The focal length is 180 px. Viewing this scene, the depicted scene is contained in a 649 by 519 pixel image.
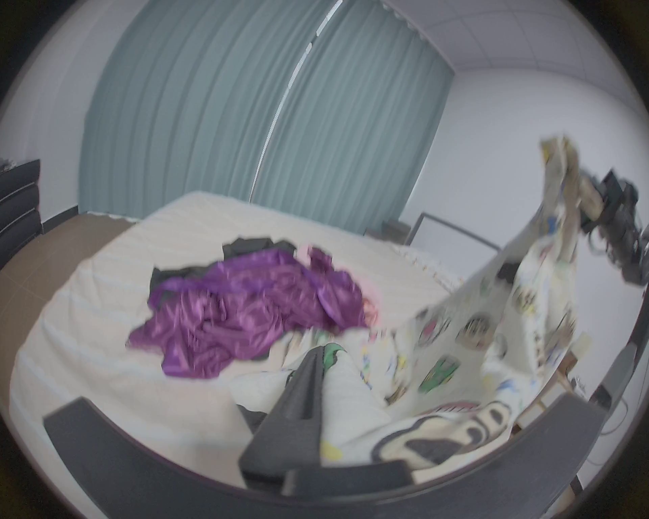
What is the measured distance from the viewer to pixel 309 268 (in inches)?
13.31

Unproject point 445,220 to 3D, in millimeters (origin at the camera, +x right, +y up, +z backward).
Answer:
(1175, 372, -1449)

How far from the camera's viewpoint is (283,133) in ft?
3.79

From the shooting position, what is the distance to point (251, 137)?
42.79 inches

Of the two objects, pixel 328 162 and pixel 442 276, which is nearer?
pixel 442 276

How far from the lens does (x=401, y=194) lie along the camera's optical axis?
1850 millimetres

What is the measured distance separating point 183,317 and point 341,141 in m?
1.63

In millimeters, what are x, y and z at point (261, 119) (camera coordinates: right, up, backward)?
(-456, 1044, -1044)

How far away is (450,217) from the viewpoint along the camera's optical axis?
1.40 meters

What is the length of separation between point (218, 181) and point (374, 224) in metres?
1.60

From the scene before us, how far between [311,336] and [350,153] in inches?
62.94

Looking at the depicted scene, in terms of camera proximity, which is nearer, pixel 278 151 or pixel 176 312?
pixel 176 312

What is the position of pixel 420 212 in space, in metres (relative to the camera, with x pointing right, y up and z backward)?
(1.063, 0.514, -1.719)

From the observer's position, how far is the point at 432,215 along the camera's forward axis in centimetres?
158.1

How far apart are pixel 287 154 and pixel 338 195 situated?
0.59 metres

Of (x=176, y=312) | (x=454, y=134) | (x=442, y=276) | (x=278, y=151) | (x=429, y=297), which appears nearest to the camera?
(x=176, y=312)

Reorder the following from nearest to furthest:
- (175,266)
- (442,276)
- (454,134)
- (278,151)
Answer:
(175,266)
(442,276)
(278,151)
(454,134)

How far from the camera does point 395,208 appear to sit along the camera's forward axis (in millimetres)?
1920

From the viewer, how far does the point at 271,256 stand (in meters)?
0.33

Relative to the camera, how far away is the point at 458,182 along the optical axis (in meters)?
1.34

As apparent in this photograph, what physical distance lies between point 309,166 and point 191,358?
1496 mm

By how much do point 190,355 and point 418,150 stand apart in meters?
2.33

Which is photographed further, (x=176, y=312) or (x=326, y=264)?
(x=326, y=264)
